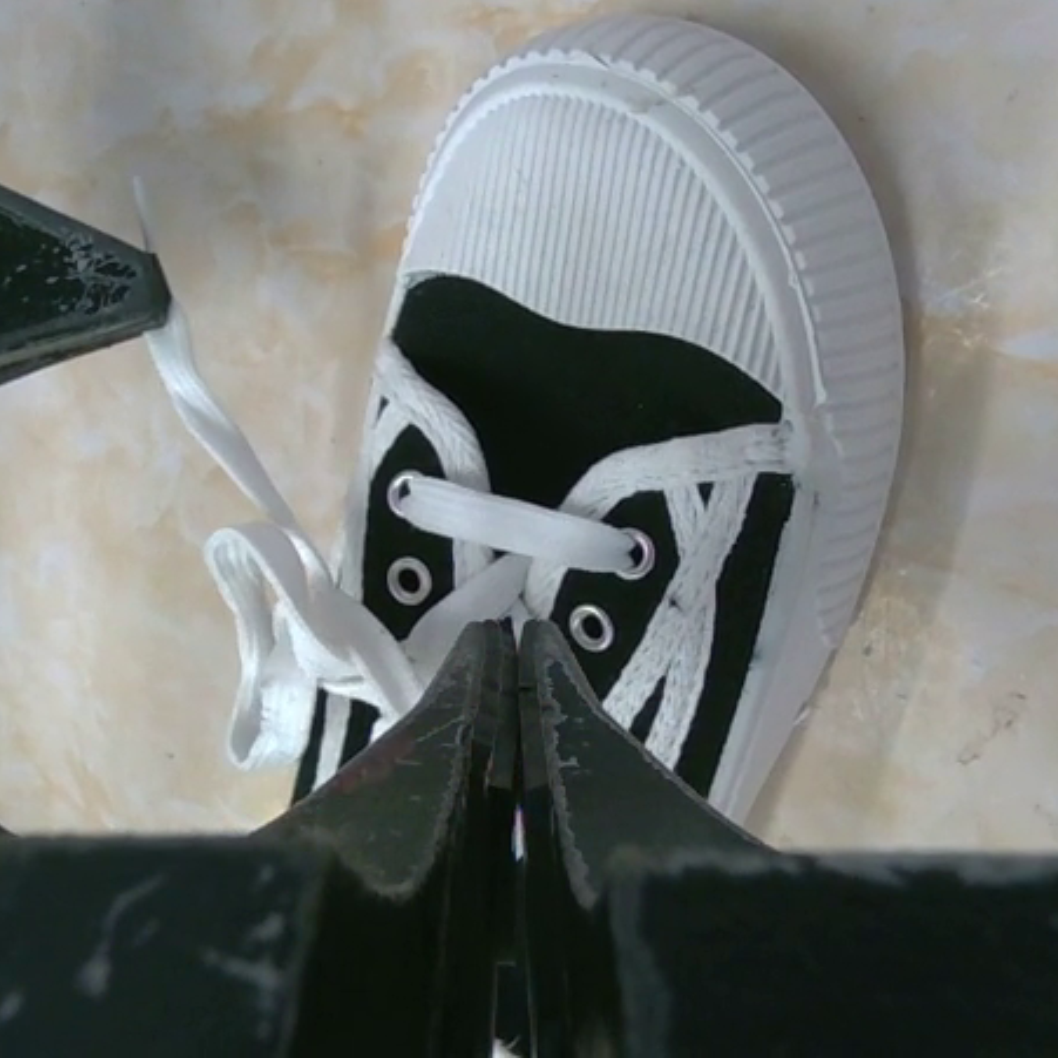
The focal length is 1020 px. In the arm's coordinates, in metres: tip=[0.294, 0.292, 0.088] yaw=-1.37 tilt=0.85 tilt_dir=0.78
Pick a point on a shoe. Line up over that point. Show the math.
Shoe: pixel (634, 425)
Where the gripper would land: (609, 594)
Error right in the image ≈ 0.003 m
Error up in the image ≈ 0.029 m
Image right, in the arm's axes = (cos(yaw), sin(yaw)) = (cos(-1.37), sin(-1.37)) = (0.199, -0.980)
Image up, in the arm's axes = (-sin(yaw), cos(yaw)) = (0.980, 0.199)
Move = error right · image right + error up · image up = 0.003 · (0.199, -0.980) + 0.029 · (0.980, 0.199) = (0.029, 0.003) m
Goal = tip + move = (0.294, 0.292) + (0.029, 0.003) = (0.323, 0.295) m
Length of the move = √(0.029² + 0.003²) = 0.029 m
Lined up before moving (within 0.02 m)? 0.029 ≥ 0.02, so no
